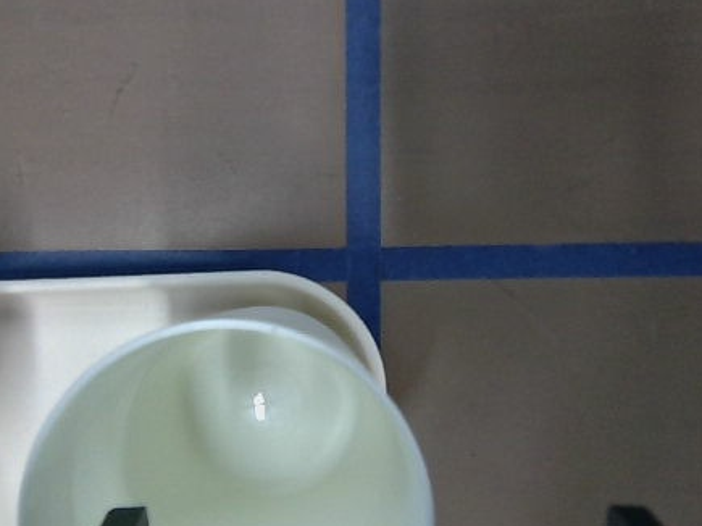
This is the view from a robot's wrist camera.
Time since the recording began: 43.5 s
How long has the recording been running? 43.5 seconds
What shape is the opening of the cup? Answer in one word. Round
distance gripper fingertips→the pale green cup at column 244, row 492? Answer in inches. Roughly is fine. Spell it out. three inches
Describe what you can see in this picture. A pale cup, seen from above, sits over the rounded corner of an off-white tray. They are on a brownish-grey surface marked with crossing strips of blue tape. Small dark tips, likely the gripper's fingers, show at the bottom edge.
